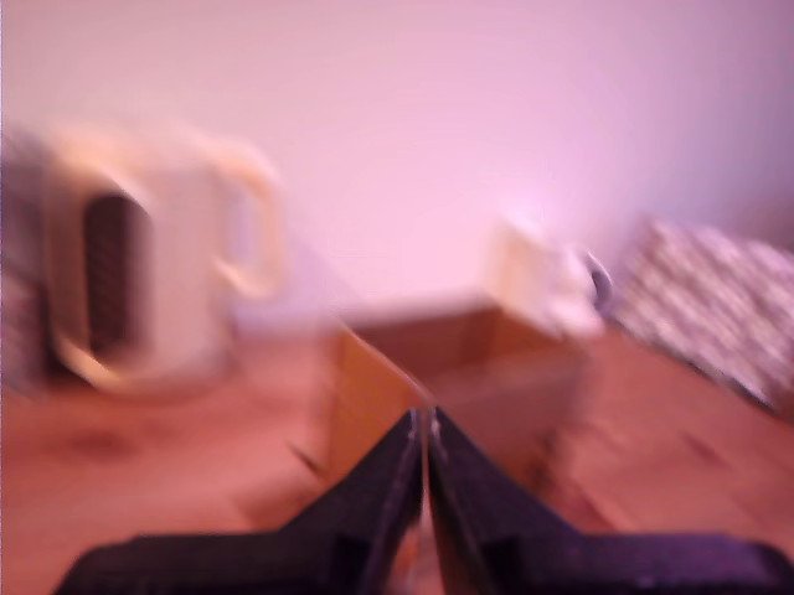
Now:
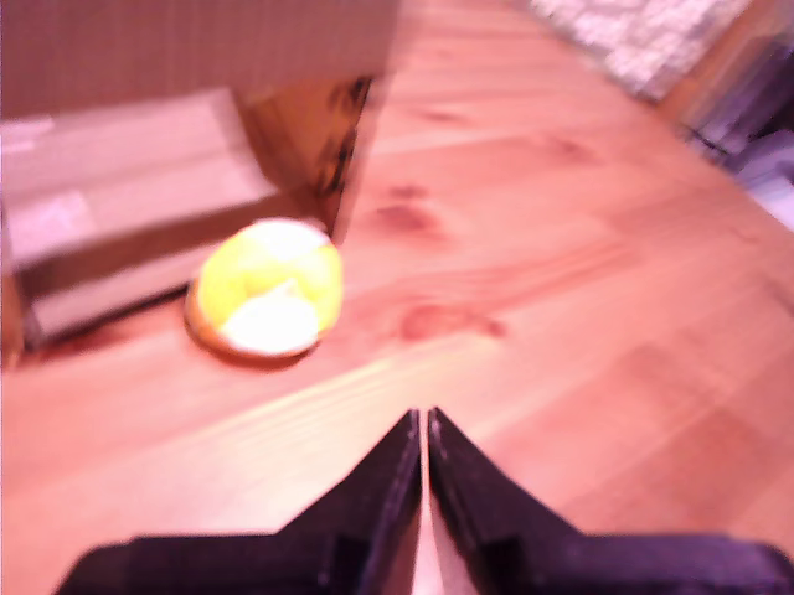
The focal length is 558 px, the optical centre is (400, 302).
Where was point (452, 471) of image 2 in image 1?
on the gripper
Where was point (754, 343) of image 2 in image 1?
out of view
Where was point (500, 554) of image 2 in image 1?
on the gripper
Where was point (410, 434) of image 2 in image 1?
on the gripper
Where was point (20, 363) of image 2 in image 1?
hidden
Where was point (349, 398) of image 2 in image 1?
hidden
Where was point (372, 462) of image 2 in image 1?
on the gripper
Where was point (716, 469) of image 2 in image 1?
out of view
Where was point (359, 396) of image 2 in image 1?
hidden
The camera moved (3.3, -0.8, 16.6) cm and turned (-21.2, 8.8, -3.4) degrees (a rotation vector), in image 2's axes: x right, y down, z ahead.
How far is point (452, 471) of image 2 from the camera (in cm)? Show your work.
In image 1: it moves with the camera, so can't triangulate
Depth ≈ 9.5 cm
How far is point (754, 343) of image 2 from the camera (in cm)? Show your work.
In image 1: out of view, so can't triangulate
Depth ≈ 36.1 cm
